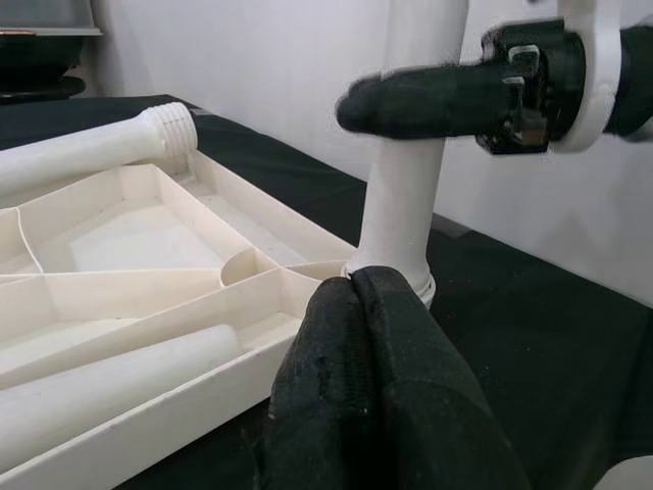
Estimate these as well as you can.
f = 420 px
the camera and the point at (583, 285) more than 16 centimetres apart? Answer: yes
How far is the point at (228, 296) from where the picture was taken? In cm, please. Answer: 26.3 centimetres
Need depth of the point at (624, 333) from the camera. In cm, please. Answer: 31.0 centimetres
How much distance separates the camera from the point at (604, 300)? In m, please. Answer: 0.343 metres
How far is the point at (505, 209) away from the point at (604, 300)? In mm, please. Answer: 112 millimetres
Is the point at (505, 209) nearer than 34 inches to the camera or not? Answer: yes
